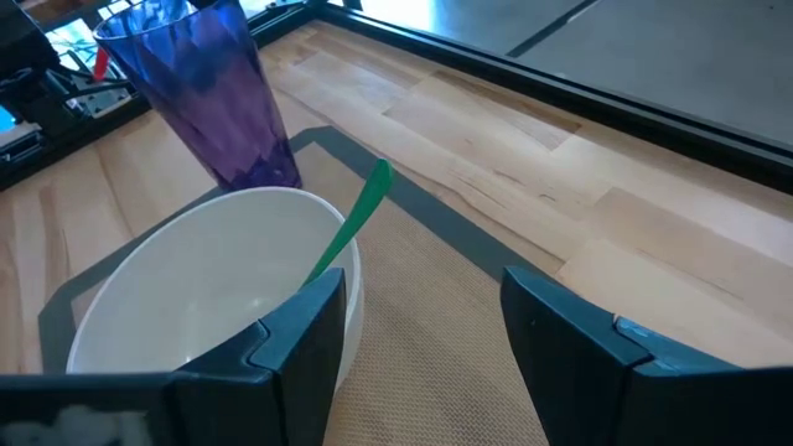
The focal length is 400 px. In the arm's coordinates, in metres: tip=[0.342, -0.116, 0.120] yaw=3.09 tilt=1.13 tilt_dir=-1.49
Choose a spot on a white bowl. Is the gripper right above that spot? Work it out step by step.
White bowl: pixel (224, 262)
Going straight down, the gripper lands at: (483, 425)
Offset right in the image ≈ -0.142 m
Offset up in the image ≈ 0.090 m
Image right, in the arm's axes = (cos(yaw), sin(yaw)) = (cos(3.09), sin(3.09)) = (-0.999, 0.052)
Image up, in the arm's axes = (-sin(yaw), cos(yaw)) = (-0.052, -0.999)
Move = offset right × image right + offset up × image up = -0.142 × (-0.999, 0.052) + 0.090 × (-0.052, -0.999) = (0.137, -0.097) m
Goal = tip + move = (0.342, -0.116) + (0.137, -0.097) = (0.479, -0.213) m
Length of the move = √(0.137² + (-0.097)²) = 0.168 m
Lined up (within 0.02 m)? 0.168 ≥ 0.02, so no
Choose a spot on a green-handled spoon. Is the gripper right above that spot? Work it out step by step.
Green-handled spoon: pixel (381, 177)
Going straight down, the gripper lands at: (483, 425)
Offset right in the image ≈ -0.024 m
Offset up in the image ≈ 0.080 m
Image right, in the arm's axes = (cos(yaw), sin(yaw)) = (cos(3.09), sin(3.09)) = (-0.999, 0.052)
Image up, in the arm's axes = (-sin(yaw), cos(yaw)) = (-0.052, -0.999)
Move = offset right × image right + offset up × image up = -0.024 × (-0.999, 0.052) + 0.080 × (-0.052, -0.999) = (0.020, -0.081) m
Goal = tip + move = (0.342, -0.116) + (0.020, -0.081) = (0.362, -0.197) m
Length of the move = √(0.020² + (-0.081)²) = 0.083 m
Lined up (within 0.02 m)? 0.083 ≥ 0.02, so no
